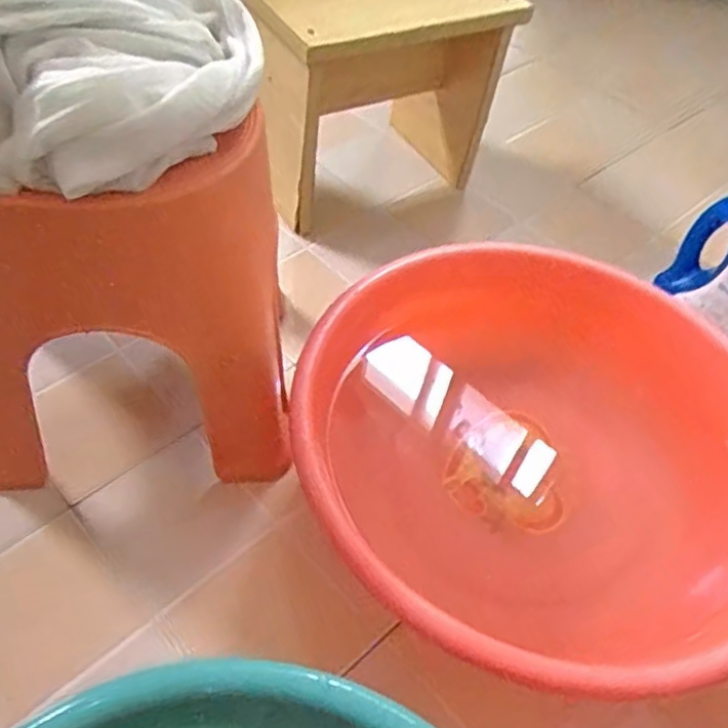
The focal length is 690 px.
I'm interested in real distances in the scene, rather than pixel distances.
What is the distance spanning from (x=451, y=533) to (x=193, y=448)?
283mm

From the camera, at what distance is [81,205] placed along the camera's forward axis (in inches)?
18.26

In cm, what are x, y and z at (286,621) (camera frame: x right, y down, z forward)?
(-7.4, 24.4, 63.6)

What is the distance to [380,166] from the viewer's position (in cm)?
115.7

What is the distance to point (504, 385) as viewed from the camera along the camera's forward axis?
0.769 meters

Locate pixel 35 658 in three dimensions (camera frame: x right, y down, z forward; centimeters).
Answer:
(-29.6, 26.6, 59.0)

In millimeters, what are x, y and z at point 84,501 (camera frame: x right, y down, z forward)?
(-286, 141, 678)

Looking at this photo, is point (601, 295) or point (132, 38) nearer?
point (132, 38)

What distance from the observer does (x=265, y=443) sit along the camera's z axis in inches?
27.61

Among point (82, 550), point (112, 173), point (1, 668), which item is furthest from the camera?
point (82, 550)

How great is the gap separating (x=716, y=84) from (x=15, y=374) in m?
1.463

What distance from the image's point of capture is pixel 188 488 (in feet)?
2.289

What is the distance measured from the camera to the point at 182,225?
1.712 feet

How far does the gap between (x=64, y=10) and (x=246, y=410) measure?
0.380 metres

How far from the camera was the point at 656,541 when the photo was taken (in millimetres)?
683

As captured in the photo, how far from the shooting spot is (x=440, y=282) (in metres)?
0.743

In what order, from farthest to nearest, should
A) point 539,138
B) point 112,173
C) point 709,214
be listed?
point 539,138
point 709,214
point 112,173

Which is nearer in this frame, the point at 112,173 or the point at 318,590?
the point at 112,173

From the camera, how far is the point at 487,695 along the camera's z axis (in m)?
0.617

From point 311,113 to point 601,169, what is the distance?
0.575 meters

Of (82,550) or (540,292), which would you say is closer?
(82,550)

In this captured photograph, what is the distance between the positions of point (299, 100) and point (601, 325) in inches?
17.54

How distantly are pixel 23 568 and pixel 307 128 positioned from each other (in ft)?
2.008
